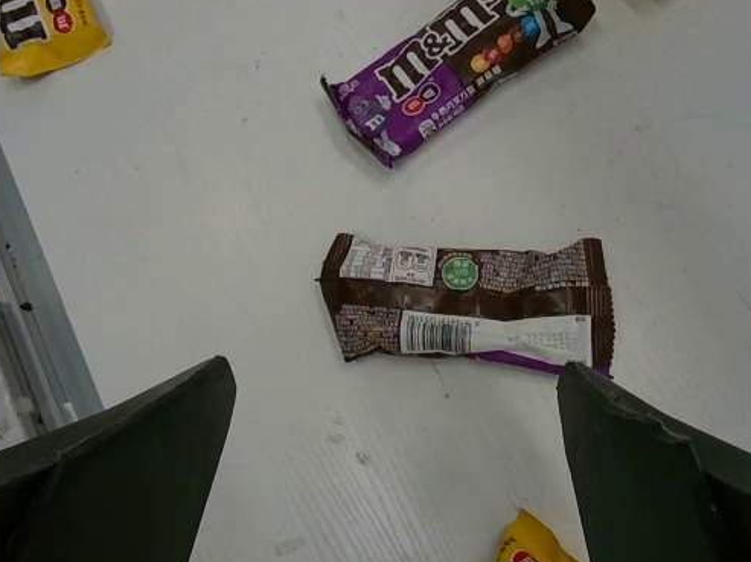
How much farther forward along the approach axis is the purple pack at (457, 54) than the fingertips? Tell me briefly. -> About 19.4 cm, forward only.
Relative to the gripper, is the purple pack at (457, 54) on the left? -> No.
